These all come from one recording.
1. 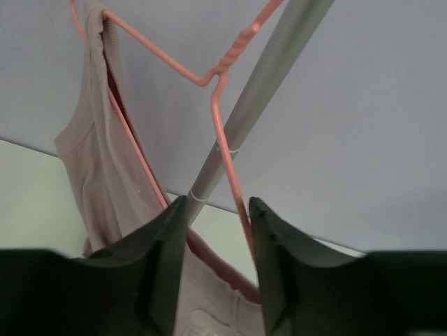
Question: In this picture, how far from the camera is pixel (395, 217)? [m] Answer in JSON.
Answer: {"value_m": 0.532}

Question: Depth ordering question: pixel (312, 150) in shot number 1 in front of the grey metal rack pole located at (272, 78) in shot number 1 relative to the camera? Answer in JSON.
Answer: {"value": false}

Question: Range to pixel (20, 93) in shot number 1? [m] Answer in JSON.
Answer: {"value_m": 0.410}

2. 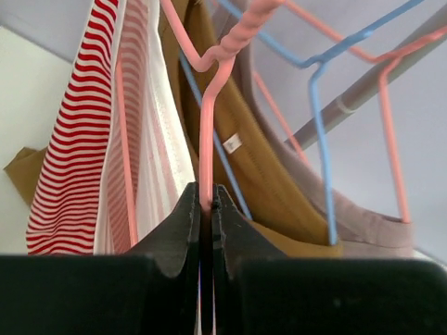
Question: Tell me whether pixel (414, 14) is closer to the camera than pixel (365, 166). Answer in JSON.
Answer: {"value": true}

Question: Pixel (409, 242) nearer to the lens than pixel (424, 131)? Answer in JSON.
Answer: {"value": true}

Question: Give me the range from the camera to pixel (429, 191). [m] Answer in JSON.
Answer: {"value_m": 0.621}

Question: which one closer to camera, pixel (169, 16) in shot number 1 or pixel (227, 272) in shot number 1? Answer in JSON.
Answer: {"value": "pixel (227, 272) in shot number 1"}

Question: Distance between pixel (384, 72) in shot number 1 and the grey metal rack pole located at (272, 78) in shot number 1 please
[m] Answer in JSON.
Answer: {"value_m": 0.207}

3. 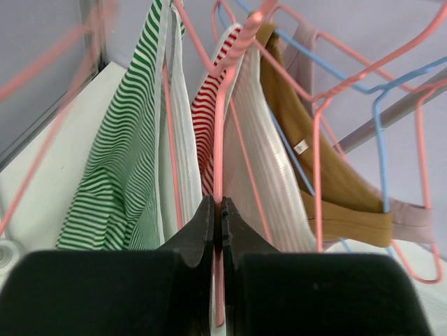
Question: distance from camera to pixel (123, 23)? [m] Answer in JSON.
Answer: {"value_m": 0.570}

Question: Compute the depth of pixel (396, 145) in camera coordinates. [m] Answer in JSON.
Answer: {"value_m": 0.535}

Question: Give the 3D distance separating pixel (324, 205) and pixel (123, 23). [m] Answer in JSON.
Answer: {"value_m": 0.544}

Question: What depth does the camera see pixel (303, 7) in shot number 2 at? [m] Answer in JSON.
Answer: {"value_m": 0.409}

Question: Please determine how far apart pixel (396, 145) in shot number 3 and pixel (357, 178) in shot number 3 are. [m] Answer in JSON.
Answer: {"value_m": 0.315}

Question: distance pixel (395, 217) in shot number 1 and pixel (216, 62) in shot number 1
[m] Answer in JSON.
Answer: {"value_m": 0.464}

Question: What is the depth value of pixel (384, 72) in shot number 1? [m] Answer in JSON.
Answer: {"value_m": 0.299}

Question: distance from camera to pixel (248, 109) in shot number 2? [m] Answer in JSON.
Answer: {"value_m": 0.292}

